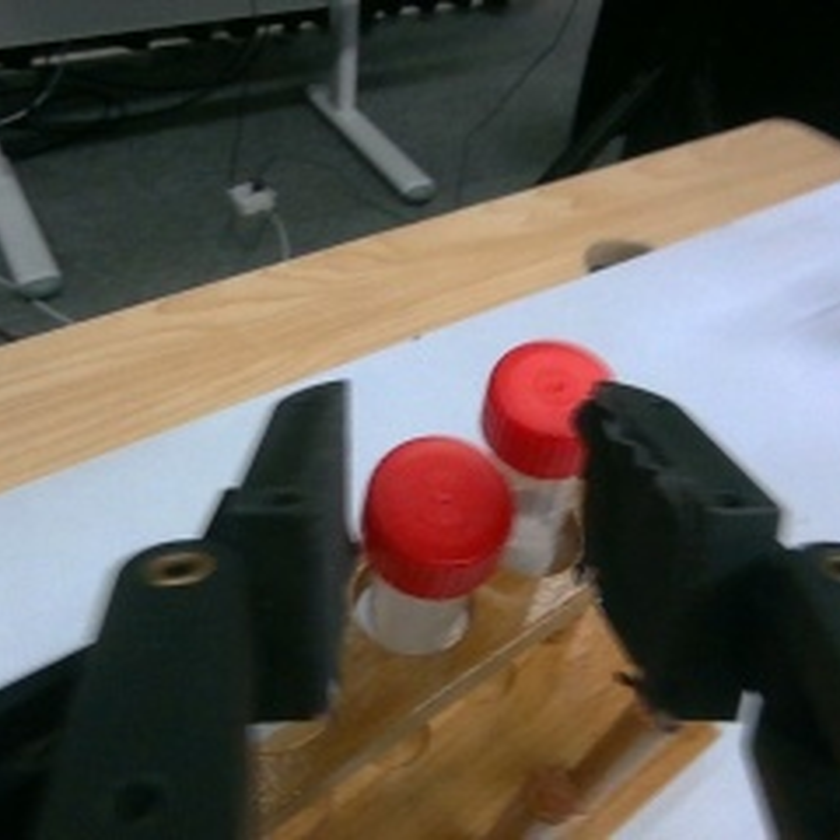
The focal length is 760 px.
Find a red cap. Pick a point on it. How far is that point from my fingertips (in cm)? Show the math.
Where the fingertips would meet: pixel (464, 472), depth ≈ 11.4 cm
Red cap: pixel (439, 509), depth ≈ 10.1 cm
Ahead = object depth - fingertip depth = 10.1 - 11.4 = -1.3 cm
Right of the fingertips ≈ -0.4 cm
Down from the fingertips ≈ 0.4 cm
Total distance = sqrt(ahead^2 + right^2 + down^2) = sqrt((-1.3)^2 + (-0.4)^2 + 0.4^2) = 1.4 cm
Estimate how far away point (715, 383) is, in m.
0.322
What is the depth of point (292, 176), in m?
1.569
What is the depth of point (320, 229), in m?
1.448
